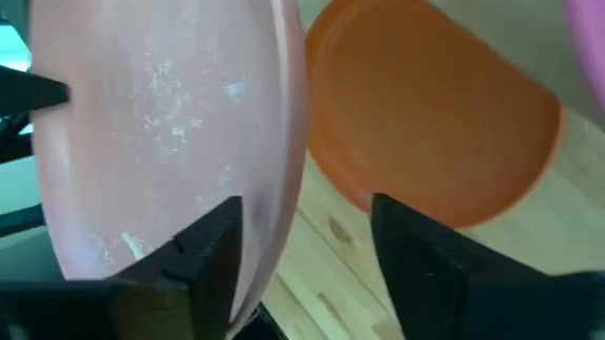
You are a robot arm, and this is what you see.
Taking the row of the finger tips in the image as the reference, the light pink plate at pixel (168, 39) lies above it.
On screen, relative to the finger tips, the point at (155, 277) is lower.
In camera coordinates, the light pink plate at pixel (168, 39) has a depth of 5.9 in.
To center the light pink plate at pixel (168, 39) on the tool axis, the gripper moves 2.3 in left and 1.9 in up.
